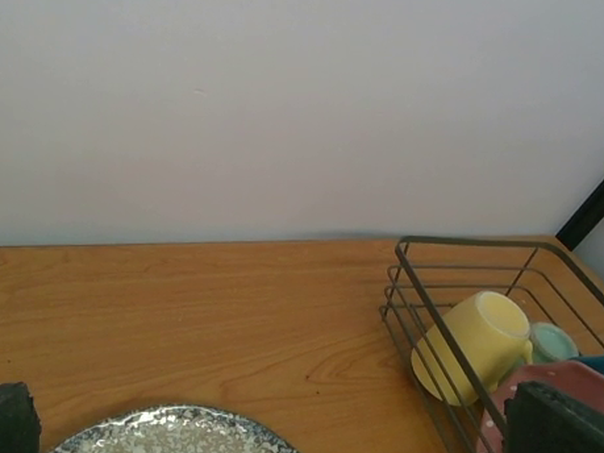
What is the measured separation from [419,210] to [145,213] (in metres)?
0.393

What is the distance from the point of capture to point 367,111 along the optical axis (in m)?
0.591

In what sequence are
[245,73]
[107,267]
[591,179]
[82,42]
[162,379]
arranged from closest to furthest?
[82,42] → [162,379] → [245,73] → [107,267] → [591,179]

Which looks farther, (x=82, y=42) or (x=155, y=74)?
(x=155, y=74)

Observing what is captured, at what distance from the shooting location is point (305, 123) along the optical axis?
56.8 centimetres

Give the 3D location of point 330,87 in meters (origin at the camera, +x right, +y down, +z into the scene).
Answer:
(0.030, -0.147, 0.549)

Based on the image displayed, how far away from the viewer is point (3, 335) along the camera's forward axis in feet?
1.421

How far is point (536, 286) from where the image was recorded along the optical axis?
79.3 centimetres

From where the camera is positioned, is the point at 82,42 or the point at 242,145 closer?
the point at 82,42

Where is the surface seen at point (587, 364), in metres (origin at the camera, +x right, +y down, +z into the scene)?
(0.243, 0.117, 0.456)

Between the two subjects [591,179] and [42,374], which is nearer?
[42,374]

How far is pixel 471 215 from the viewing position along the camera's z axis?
2.684 ft

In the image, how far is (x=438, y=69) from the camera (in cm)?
58.9

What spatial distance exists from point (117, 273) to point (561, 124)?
626 millimetres

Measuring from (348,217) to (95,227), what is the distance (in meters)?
0.329

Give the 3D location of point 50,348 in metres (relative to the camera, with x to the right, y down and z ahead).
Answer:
(-0.224, 0.109, 0.441)

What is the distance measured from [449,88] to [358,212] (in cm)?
19.4

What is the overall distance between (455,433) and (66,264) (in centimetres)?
43.5

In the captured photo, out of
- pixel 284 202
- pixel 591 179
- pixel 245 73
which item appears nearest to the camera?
pixel 245 73

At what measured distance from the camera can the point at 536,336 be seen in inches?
22.02

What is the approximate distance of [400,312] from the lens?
2.110 feet

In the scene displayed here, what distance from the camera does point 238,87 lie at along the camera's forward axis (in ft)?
1.658

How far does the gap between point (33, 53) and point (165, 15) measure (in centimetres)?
11.4
